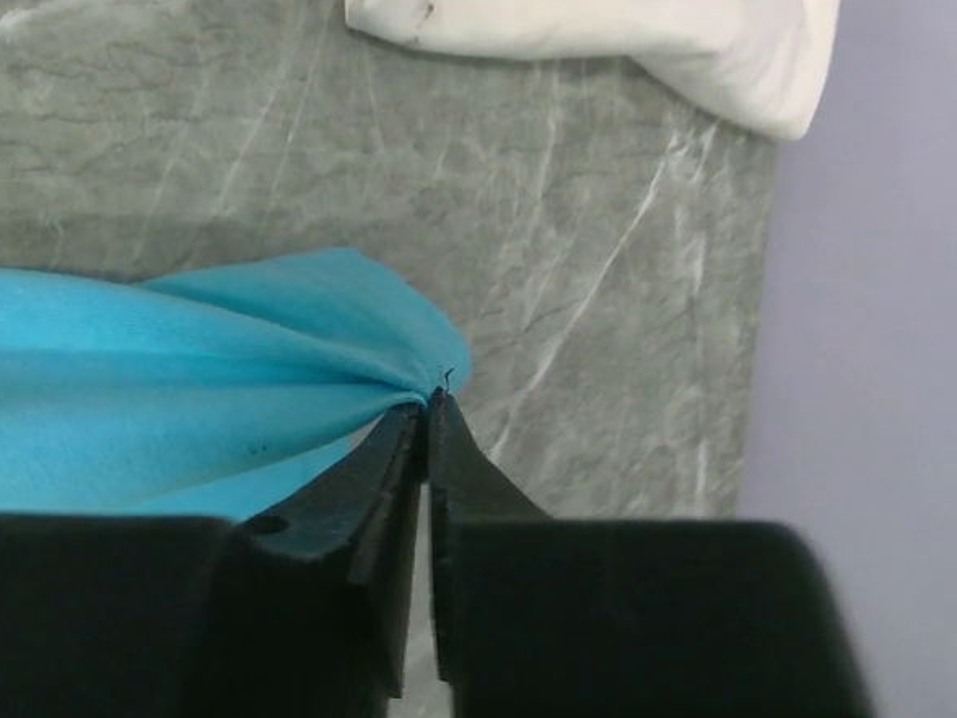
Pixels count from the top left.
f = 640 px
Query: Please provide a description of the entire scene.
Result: A dark gripper pinches a bright blue cloth above a grey-green surface marked with pale, vein-like streaks. A white or cream cloth lies at the top of the view. A plain, pale lavender-grey area lies beyond the edge of the surface on the right.
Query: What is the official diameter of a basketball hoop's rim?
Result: 18 inches (about 46 centimetres).
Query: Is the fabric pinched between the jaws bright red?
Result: No, the fabric pinched between the jaws is bright blue.
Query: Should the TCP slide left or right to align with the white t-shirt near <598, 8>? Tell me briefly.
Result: That's right.
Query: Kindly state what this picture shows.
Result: The picture shows a dark gripper holding a blue cloth over a streaked grey-green surface, with a white cloth nearby.
